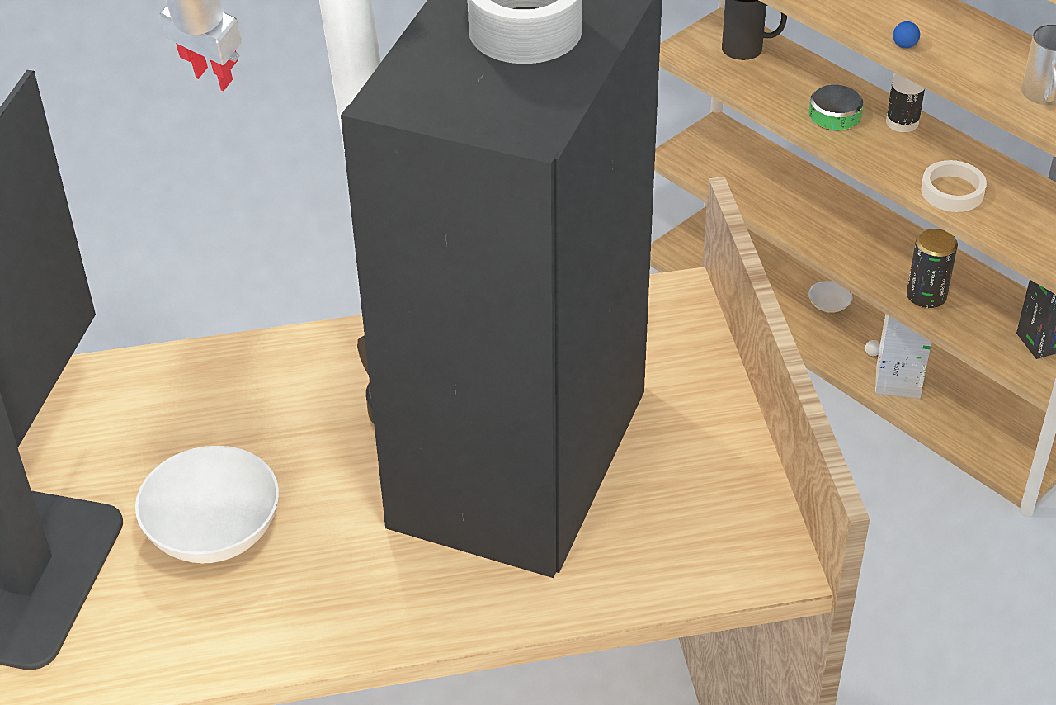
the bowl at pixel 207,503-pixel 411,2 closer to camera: the bowl at pixel 207,503
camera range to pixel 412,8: 4.01 meters
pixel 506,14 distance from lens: 1.58 meters
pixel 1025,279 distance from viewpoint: 3.35 meters
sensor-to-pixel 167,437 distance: 2.05 meters
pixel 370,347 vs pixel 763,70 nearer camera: pixel 370,347
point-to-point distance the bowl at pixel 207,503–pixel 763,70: 1.44 meters
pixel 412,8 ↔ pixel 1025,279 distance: 1.50 meters
